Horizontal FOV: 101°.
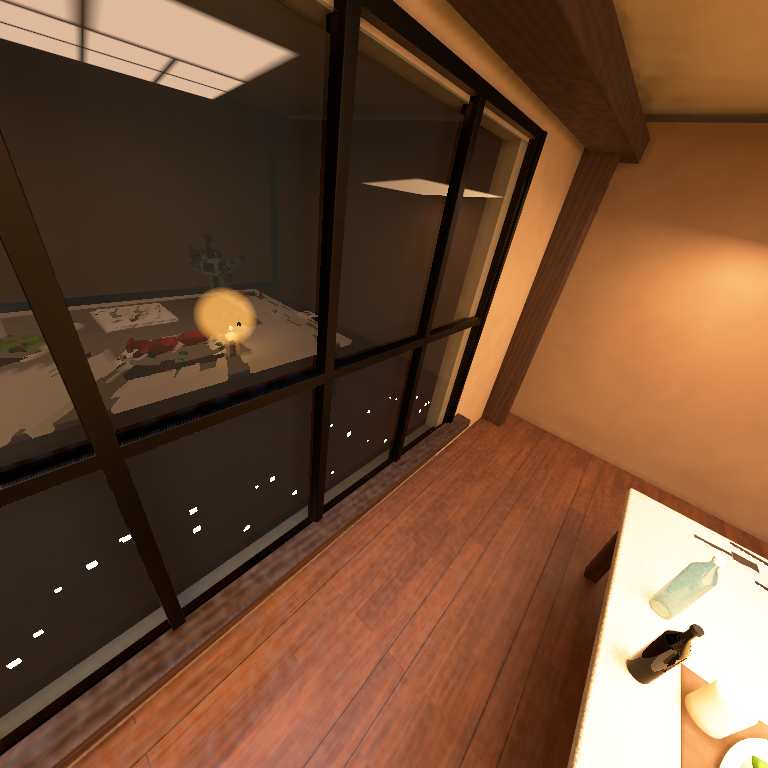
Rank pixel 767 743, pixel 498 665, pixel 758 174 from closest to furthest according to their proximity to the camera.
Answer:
pixel 767 743 < pixel 498 665 < pixel 758 174

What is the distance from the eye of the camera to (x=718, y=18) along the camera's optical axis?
4.676 ft

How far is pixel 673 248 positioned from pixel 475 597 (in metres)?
3.24

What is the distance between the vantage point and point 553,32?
1.05m

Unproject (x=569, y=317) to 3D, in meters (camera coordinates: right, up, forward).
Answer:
(1.983, 0.711, 3.347)

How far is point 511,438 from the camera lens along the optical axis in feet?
11.93

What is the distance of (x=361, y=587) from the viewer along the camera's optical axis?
2.03m

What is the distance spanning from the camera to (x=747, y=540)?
284.9 centimetres

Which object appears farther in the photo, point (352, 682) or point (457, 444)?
point (457, 444)

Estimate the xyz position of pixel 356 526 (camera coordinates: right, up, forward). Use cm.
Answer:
(-21.0, -108.8, 239.0)

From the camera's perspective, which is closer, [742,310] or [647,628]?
[647,628]

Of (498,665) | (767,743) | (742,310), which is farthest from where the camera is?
(742,310)

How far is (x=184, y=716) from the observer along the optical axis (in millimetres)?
1444

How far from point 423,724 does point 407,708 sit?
9.3 centimetres

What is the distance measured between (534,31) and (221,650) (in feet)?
9.88

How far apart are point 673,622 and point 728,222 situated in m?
2.91

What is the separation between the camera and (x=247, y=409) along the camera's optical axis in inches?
42.86

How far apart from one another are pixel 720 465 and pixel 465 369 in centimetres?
262.9

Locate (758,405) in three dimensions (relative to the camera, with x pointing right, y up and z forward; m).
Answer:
(3.151, -0.181, 2.634)

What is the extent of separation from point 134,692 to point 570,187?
13.254 ft

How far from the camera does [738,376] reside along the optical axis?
8.725 feet

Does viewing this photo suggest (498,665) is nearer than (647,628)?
No

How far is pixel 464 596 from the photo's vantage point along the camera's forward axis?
2.07 metres
